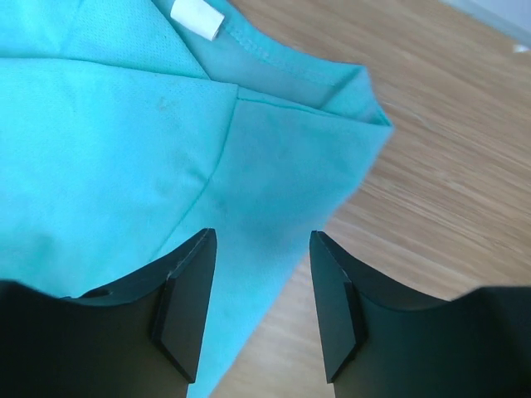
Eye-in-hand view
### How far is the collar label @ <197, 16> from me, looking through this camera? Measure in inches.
6.5

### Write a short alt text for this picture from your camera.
A turquoise garment lies on a wooden-looking surface beneath two black gripper fingers.

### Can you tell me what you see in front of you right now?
A piece of turquoise clothing with visible seams and a small whitish tag lies on a brown wood-look surface. My two black gripper fingers reach in from the bottom of the view, one on each side.

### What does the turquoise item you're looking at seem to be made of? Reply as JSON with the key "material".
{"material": "fabric"}

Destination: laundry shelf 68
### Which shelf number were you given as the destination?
Shelf 68

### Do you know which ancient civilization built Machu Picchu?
Machu Picchu was built by the Inca.

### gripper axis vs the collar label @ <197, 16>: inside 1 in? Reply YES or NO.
NO.

